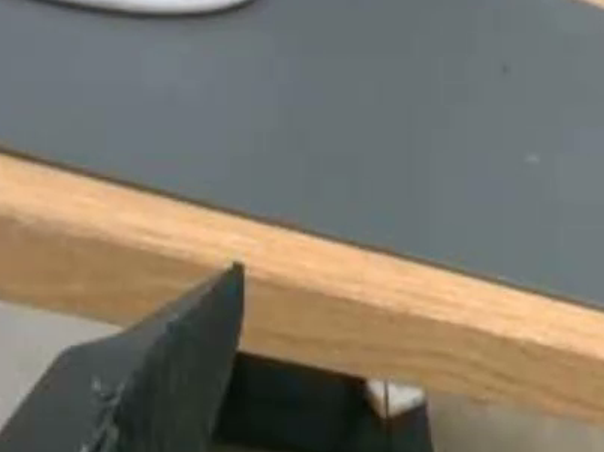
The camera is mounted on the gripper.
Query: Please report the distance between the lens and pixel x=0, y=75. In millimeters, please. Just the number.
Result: 281
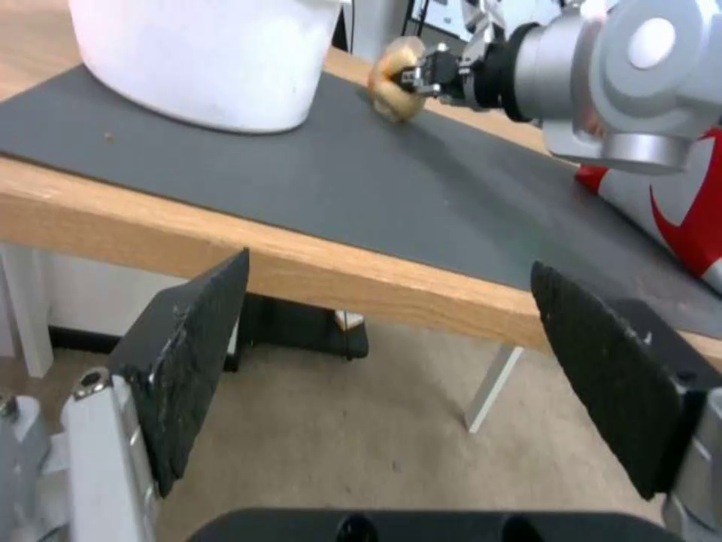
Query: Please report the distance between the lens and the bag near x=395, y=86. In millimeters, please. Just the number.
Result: 469
